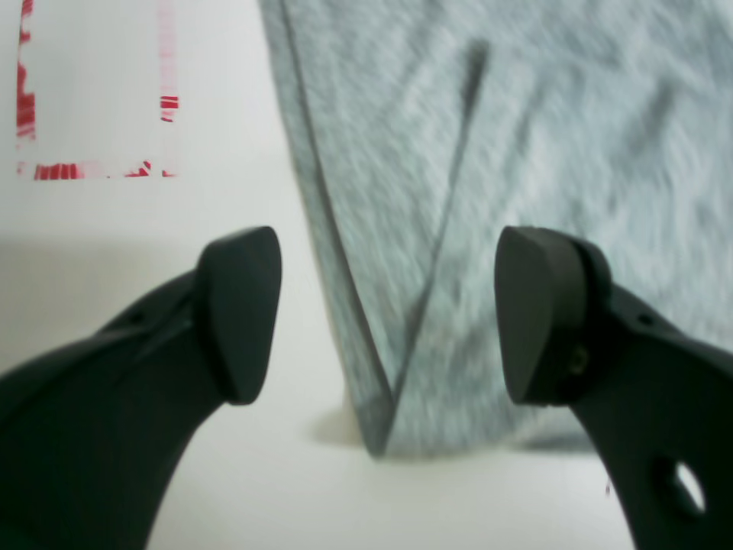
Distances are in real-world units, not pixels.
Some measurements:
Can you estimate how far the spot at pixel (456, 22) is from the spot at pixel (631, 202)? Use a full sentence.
From the spot at pixel (631, 202) to the spot at pixel (456, 22) it is 13.9 centimeters.
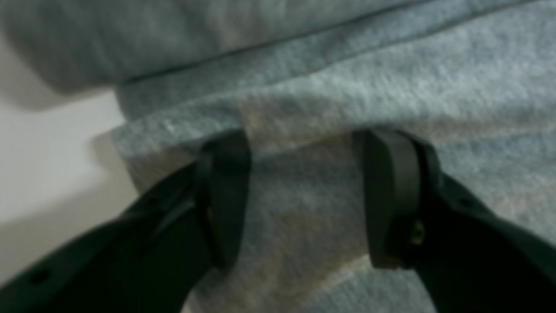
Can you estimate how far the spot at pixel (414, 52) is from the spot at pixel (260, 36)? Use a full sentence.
From the spot at pixel (260, 36) to the spot at pixel (414, 52) it is 5.4 centimeters.
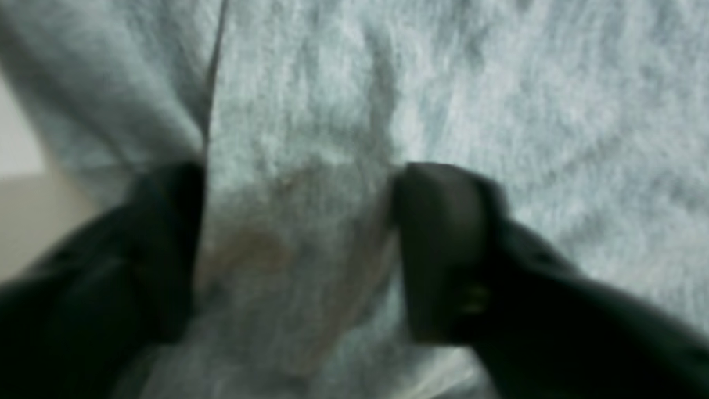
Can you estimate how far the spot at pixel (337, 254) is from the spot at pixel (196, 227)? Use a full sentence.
From the spot at pixel (196, 227) to the spot at pixel (337, 254) it is 3.5 centimeters.
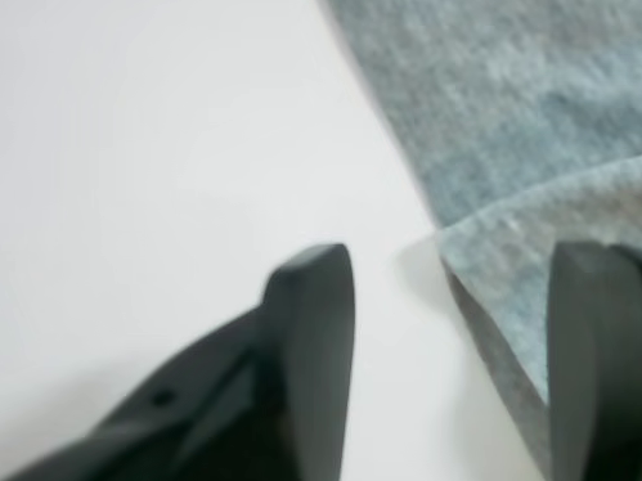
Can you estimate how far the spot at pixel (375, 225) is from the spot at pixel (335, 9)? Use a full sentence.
From the spot at pixel (335, 9) to the spot at pixel (375, 225) it is 5.7 centimeters.
